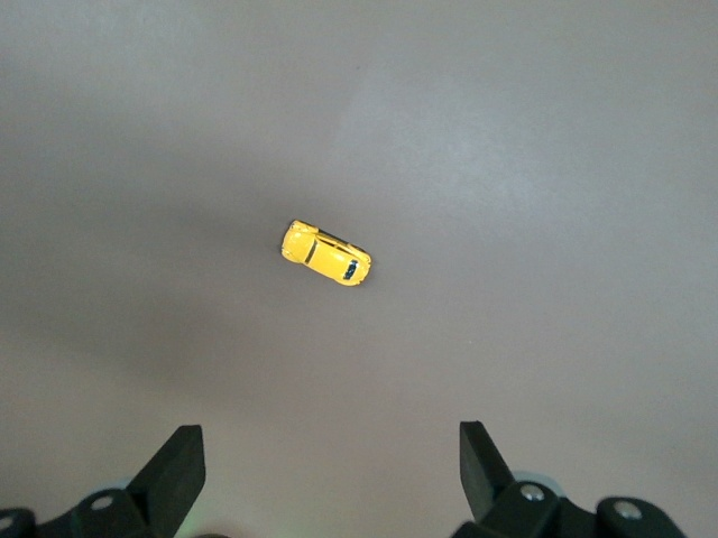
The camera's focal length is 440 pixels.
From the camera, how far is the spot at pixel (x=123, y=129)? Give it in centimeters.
about 50.8cm

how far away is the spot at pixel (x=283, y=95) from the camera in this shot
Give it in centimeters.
about 49.0cm

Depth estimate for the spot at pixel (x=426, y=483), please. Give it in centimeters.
about 59.0cm

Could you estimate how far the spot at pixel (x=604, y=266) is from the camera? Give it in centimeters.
about 51.0cm

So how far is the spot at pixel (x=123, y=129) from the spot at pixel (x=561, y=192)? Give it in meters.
about 0.515m

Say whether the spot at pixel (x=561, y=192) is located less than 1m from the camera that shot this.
yes

